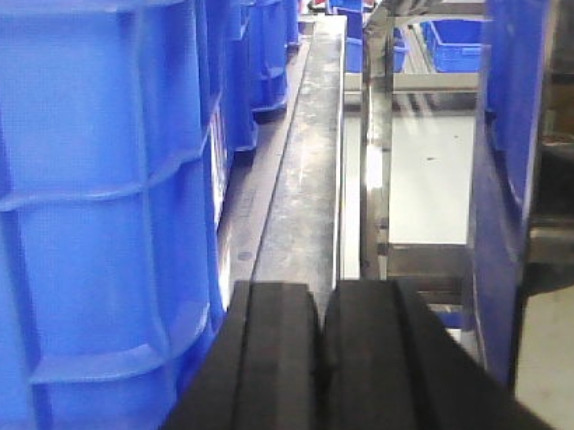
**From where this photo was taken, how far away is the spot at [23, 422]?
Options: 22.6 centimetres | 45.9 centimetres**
22.6 centimetres

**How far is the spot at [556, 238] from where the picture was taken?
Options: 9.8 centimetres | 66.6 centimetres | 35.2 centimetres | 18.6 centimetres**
18.6 centimetres

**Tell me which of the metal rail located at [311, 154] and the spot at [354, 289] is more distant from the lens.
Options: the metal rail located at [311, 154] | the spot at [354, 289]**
the metal rail located at [311, 154]

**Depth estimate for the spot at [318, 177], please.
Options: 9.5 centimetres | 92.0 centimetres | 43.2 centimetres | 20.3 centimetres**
43.2 centimetres

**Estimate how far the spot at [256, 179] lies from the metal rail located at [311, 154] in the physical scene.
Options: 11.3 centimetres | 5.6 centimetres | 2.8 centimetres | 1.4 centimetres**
5.6 centimetres

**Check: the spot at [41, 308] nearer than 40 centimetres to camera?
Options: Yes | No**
Yes

